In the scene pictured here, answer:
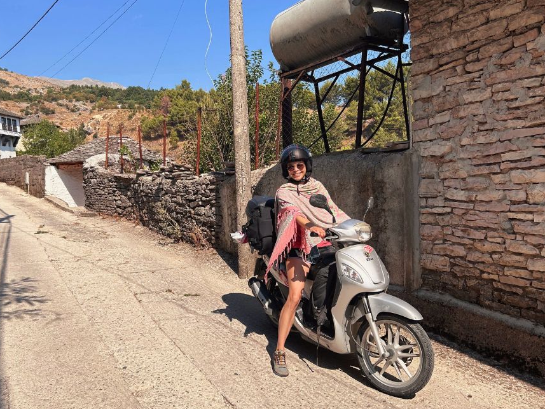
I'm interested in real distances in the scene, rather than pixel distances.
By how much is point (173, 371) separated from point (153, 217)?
8343mm

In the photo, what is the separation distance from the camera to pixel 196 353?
3.76m

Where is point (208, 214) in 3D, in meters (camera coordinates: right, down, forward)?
(-1.32, 0.19, 8.73)

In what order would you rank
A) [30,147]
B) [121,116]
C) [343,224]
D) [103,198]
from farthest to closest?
1. [121,116]
2. [30,147]
3. [103,198]
4. [343,224]

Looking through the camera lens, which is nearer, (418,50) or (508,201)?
(508,201)

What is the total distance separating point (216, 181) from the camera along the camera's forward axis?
8516 millimetres

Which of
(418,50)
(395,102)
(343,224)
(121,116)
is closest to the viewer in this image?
(343,224)

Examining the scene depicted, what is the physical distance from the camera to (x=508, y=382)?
3.47 m

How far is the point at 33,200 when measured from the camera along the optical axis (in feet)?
68.3

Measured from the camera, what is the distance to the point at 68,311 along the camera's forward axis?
483 cm

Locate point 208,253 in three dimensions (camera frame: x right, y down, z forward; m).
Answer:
(-1.27, 0.96, 8.39)

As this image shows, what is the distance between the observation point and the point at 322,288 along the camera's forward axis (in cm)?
351

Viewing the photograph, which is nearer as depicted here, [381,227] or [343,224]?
[343,224]

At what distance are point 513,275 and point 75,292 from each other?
5.12 meters

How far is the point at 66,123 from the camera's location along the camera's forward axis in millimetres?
63198

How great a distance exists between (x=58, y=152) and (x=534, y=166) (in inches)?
1517

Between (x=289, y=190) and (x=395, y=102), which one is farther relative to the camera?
(x=395, y=102)

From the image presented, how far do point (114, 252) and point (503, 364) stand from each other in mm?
7168

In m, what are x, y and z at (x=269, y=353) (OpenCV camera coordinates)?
(-0.02, 1.34, 3.86)

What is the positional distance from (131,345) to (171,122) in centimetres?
4200

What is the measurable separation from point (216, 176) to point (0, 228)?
7332 millimetres

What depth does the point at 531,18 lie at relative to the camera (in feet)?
12.1

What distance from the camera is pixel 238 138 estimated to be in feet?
21.9
